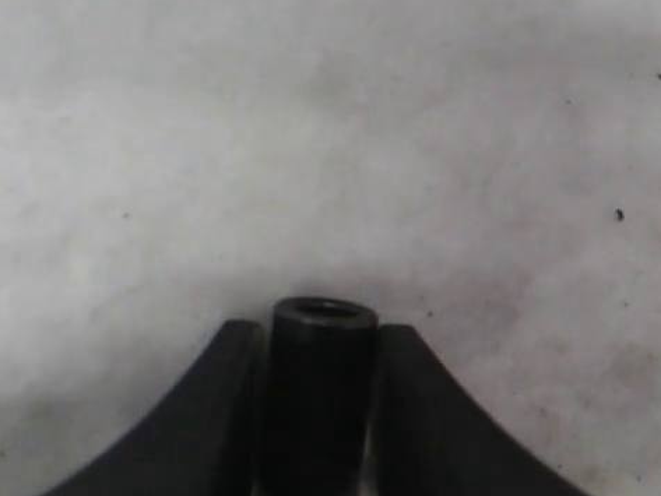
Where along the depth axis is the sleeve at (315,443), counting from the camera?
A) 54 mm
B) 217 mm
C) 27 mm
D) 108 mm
D) 108 mm

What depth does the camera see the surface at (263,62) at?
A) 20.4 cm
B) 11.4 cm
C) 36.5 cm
B) 11.4 cm

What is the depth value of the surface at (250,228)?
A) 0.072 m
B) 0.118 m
B) 0.118 m

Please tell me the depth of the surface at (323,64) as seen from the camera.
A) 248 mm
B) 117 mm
B) 117 mm

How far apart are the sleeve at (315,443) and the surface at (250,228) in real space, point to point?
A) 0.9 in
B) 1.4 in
B) 1.4 in

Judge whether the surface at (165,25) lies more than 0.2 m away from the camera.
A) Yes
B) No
B) No

